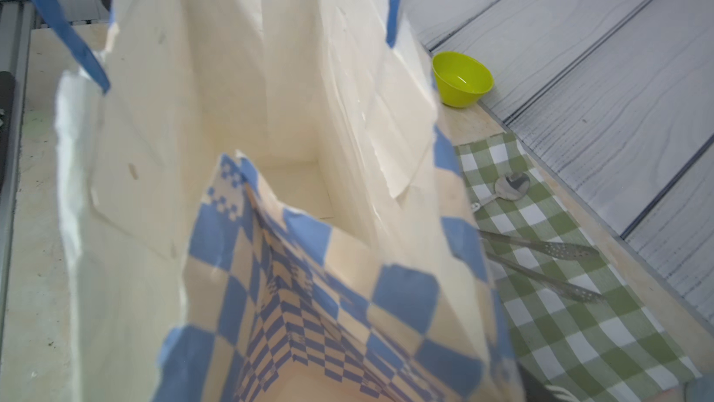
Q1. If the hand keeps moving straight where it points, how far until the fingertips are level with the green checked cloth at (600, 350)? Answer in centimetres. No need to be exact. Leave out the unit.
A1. 13

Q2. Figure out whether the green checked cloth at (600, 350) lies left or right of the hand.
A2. right

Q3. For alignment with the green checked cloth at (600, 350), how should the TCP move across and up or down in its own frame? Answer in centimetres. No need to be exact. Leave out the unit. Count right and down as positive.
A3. (28, 20)

